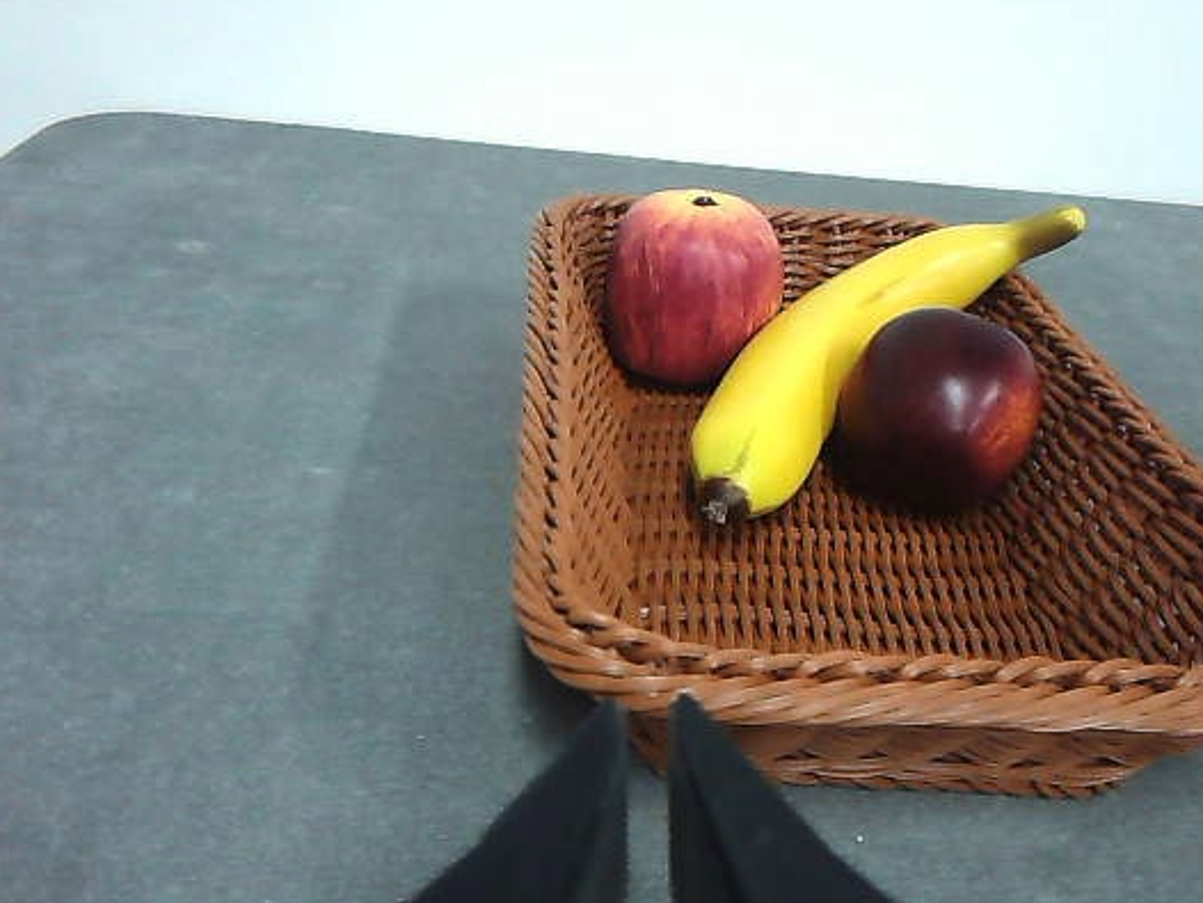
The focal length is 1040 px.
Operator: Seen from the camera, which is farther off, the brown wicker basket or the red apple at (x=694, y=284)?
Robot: The red apple.
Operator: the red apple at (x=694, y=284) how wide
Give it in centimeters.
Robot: 6.6 cm.
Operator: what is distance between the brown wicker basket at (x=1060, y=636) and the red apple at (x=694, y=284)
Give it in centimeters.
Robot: 17.3 cm.
